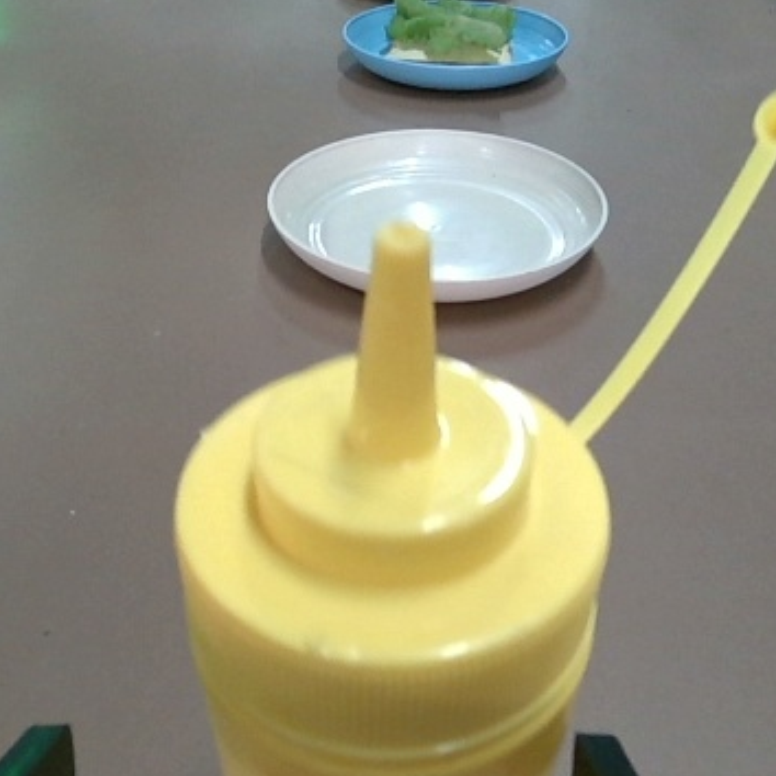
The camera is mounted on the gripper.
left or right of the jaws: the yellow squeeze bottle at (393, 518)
right

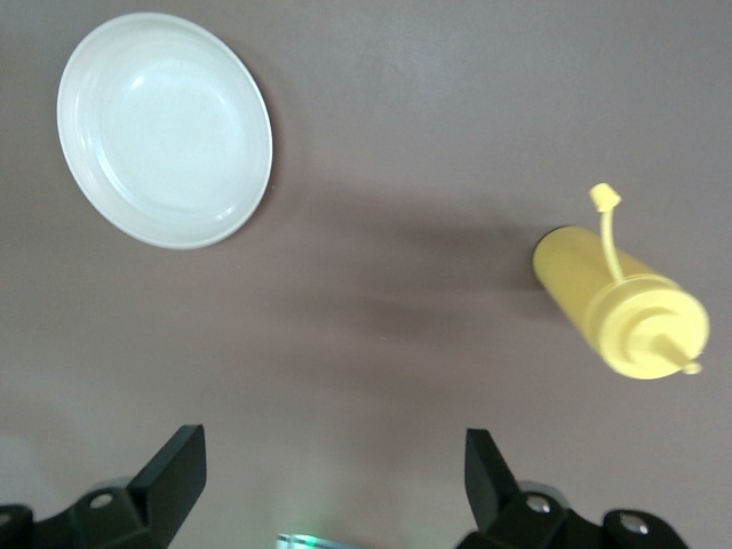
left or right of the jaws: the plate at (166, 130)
left

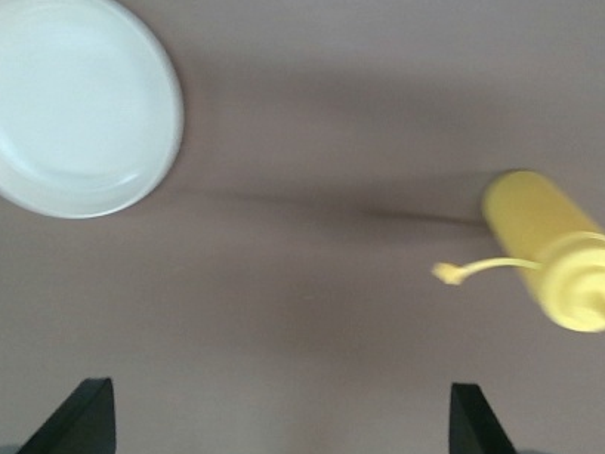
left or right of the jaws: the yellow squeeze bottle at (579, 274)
right

